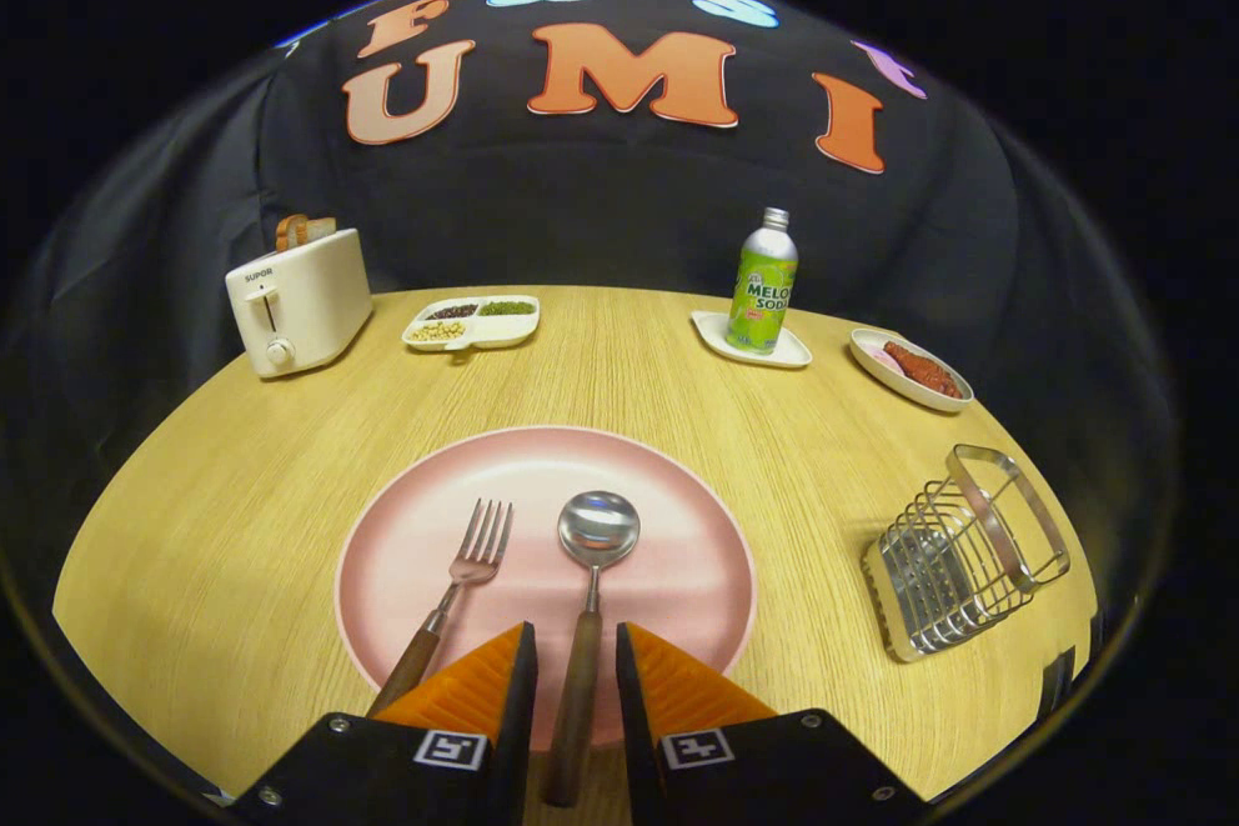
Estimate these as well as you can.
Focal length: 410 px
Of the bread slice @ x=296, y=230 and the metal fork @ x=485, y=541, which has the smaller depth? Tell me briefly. That would be the metal fork.
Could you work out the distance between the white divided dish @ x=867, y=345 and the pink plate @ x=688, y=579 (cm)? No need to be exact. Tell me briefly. Just about 49 cm.
